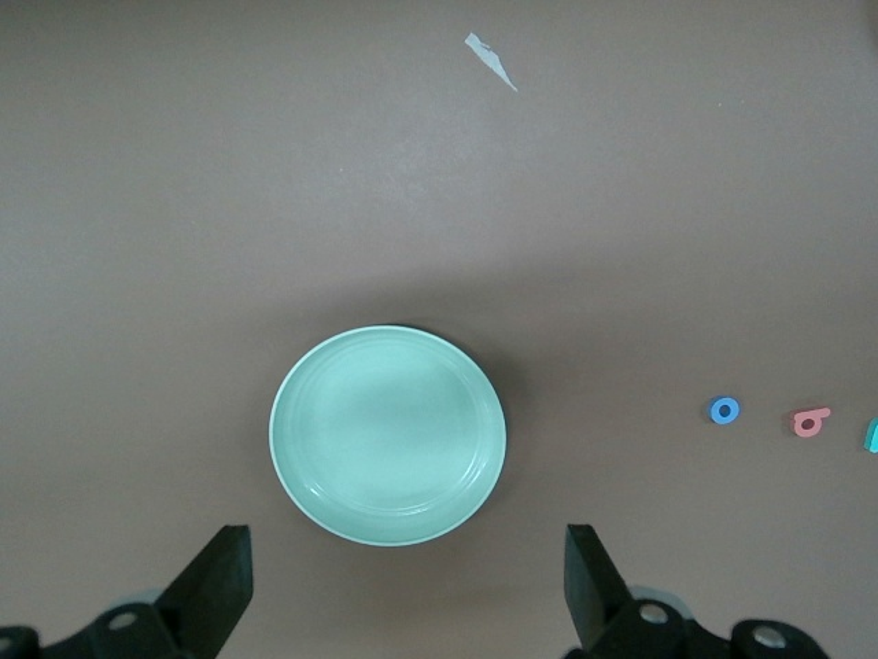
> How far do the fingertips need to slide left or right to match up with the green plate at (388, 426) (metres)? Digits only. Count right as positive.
-0.038
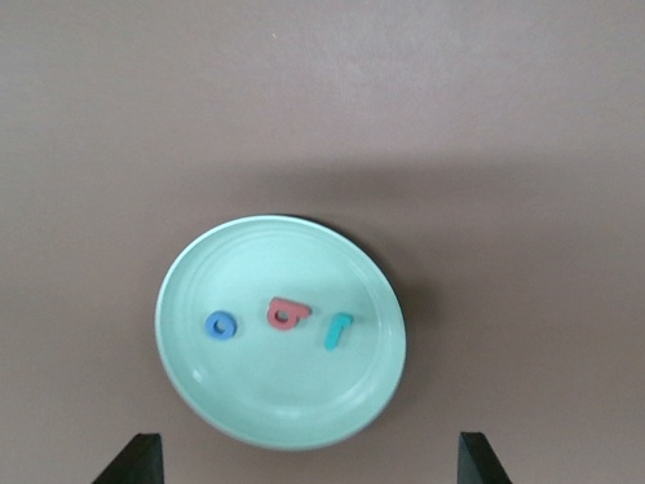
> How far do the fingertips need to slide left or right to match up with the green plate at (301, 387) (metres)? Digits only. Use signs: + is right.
-0.026
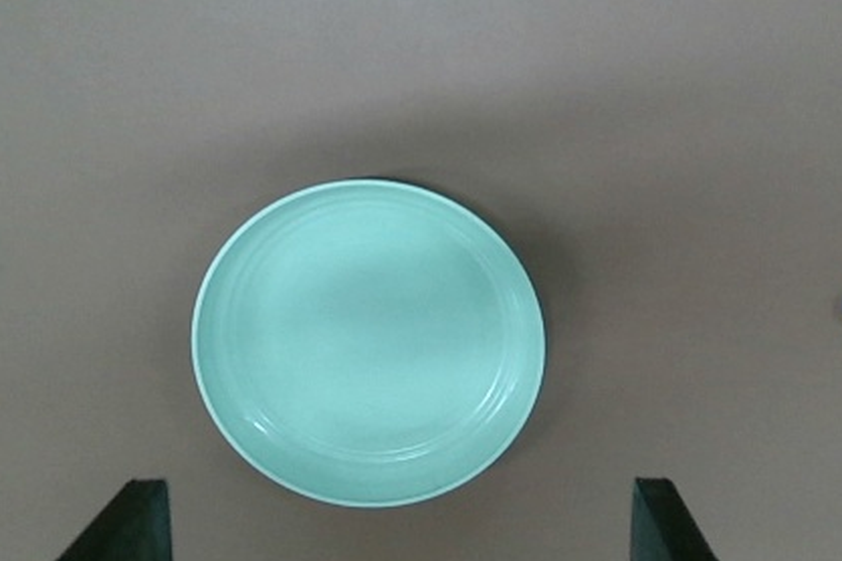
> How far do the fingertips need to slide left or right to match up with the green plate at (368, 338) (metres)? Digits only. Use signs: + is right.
-0.040
